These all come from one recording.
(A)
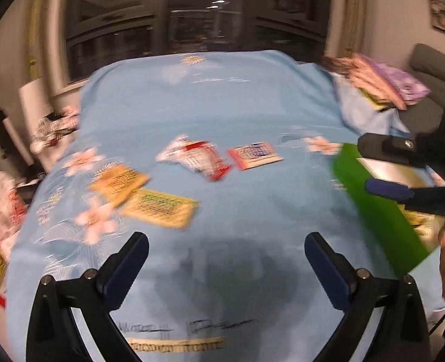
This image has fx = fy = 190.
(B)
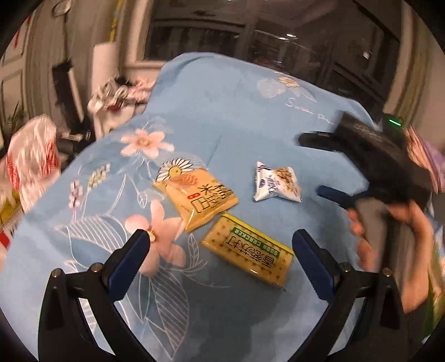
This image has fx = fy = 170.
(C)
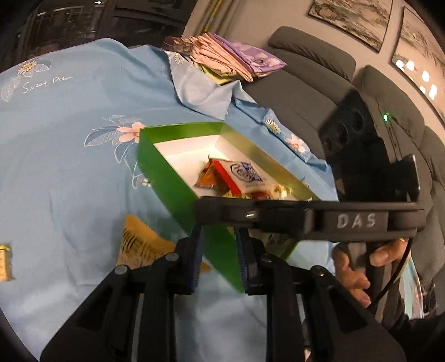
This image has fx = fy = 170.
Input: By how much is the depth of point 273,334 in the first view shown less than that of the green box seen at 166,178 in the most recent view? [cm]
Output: 7.4 centimetres
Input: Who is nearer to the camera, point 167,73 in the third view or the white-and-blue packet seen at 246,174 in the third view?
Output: The white-and-blue packet seen at 246,174 in the third view
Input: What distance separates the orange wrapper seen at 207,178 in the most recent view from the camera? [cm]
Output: Roughly 29.0 centimetres
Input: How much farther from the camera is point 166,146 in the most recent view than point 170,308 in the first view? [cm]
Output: 14.1 centimetres
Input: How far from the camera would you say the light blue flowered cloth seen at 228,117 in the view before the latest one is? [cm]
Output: Roughly 43.4 centimetres
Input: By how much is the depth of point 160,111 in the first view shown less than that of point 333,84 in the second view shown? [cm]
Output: 38.7 centimetres
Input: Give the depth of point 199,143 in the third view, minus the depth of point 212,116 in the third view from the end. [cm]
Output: -15.7 centimetres
